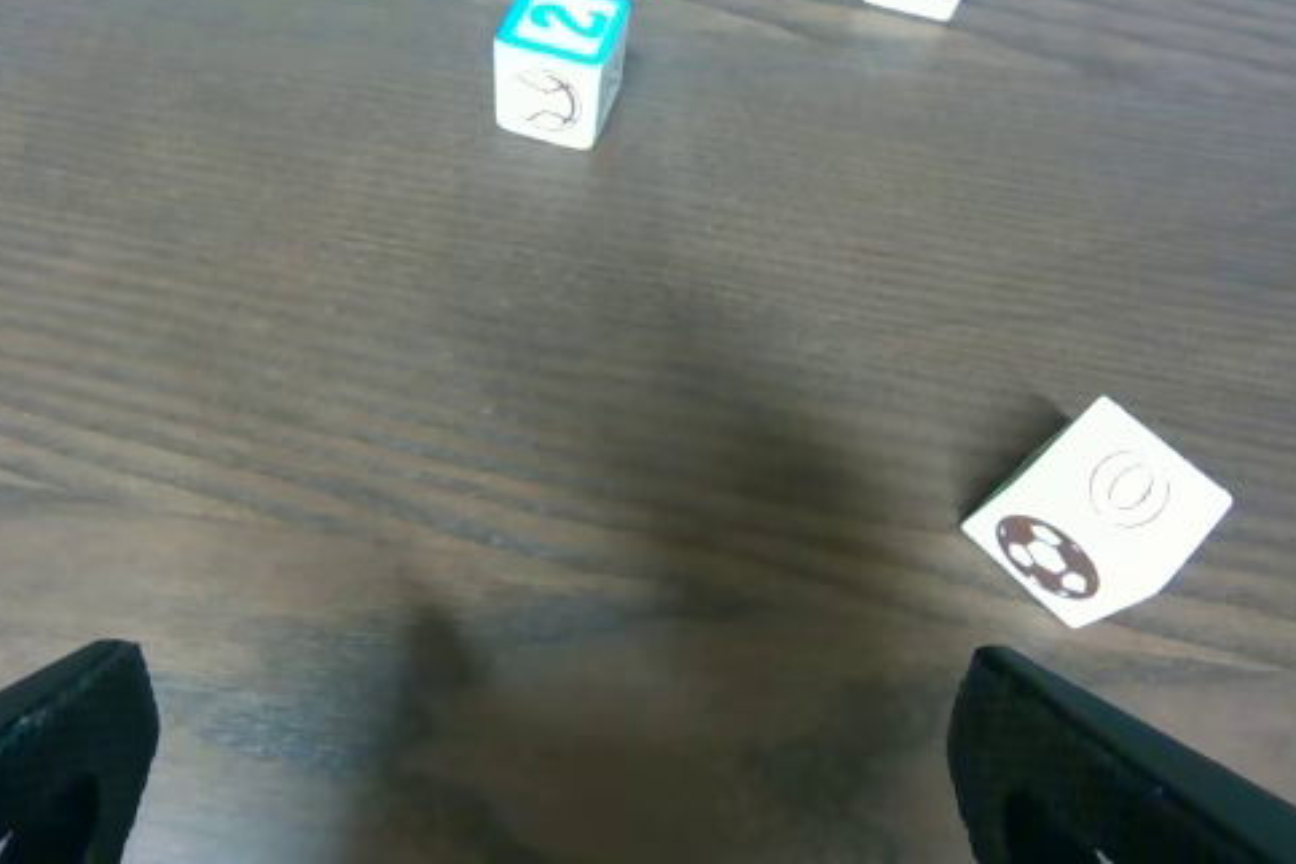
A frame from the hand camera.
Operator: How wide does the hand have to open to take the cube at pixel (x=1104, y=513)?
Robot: I'd estimate 39 millimeters.
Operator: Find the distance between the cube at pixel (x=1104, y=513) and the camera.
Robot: Somewhere near 166 millimeters.
